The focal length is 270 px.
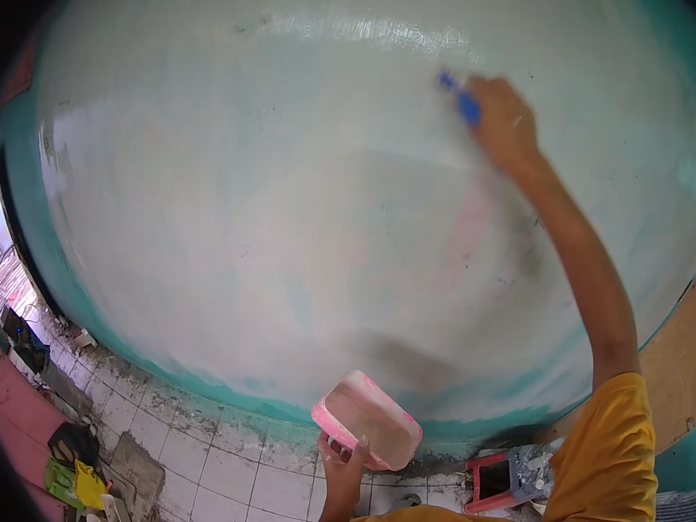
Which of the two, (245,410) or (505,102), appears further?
(245,410)

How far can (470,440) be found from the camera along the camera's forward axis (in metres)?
1.19

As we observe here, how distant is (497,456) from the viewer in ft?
2.90

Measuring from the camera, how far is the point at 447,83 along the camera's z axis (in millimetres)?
262

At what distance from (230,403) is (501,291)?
1.45 m

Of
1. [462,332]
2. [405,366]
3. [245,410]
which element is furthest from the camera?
[245,410]

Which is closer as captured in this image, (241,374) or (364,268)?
(364,268)

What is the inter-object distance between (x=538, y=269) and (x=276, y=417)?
55.73 inches

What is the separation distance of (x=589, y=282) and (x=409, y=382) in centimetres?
72.5

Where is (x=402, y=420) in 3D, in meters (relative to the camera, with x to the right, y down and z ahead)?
(0.095, 0.290, 0.419)

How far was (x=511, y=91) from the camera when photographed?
0.21m

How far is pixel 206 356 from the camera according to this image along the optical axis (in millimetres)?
921

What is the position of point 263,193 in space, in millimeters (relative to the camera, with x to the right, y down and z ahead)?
(-160, -127, 476)

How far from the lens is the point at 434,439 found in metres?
1.21

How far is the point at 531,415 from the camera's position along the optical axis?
97.0cm

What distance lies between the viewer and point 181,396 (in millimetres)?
1279

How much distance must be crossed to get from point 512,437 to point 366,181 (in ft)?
5.38

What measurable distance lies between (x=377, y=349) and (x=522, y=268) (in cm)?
44.3

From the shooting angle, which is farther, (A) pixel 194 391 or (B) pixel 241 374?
(A) pixel 194 391

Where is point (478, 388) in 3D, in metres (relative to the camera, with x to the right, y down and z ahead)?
(0.455, 0.452, 0.790)

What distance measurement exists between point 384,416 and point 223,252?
1.608 ft

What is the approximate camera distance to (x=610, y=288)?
190 mm

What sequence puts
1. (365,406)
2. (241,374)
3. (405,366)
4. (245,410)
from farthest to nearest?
(245,410), (241,374), (405,366), (365,406)
